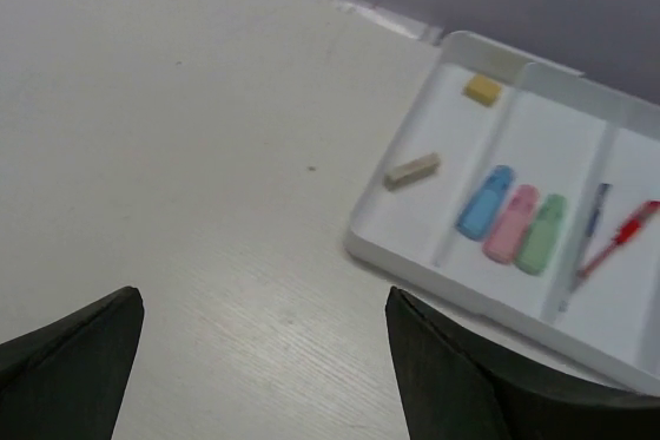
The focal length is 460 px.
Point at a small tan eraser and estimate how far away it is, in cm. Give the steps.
Pixel: (483, 89)
Opposite edges: (468, 81), (497, 97)
Size in the image = sqrt((497 - 468)^2 + (97 - 81)^2) = 33 px
Actual size: about 3.4 cm
Depth = focal length * actual size / size in the image = 460 * 3.4 / 33 = 47.4 cm
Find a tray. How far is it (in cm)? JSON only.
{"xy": [572, 135], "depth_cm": 46.8}
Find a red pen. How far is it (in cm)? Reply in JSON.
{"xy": [634, 223], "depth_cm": 41.7}
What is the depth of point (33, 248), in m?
0.434
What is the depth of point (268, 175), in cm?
46.0
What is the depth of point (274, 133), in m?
0.482
